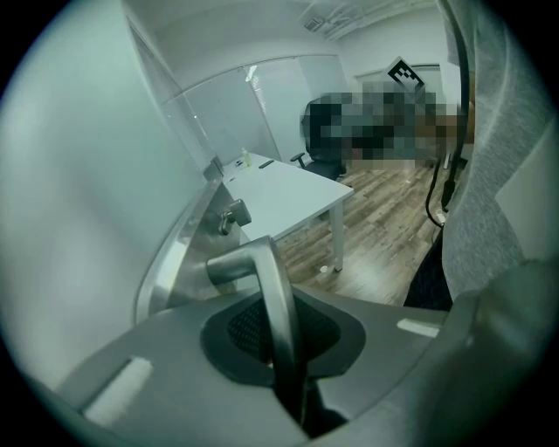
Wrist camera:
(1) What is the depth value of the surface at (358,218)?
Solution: 123.0 centimeters
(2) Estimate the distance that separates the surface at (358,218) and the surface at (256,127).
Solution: 224.6 centimeters
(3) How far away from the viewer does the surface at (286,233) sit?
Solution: 47.5 centimeters
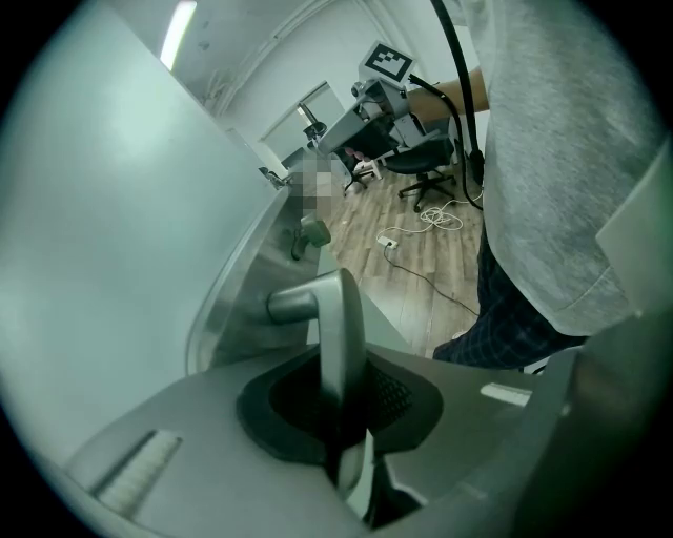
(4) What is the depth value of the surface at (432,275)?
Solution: 97.7 centimeters
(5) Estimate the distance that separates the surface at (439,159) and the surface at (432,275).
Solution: 92.6 centimeters
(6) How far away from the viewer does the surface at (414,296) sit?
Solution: 97.1 centimeters
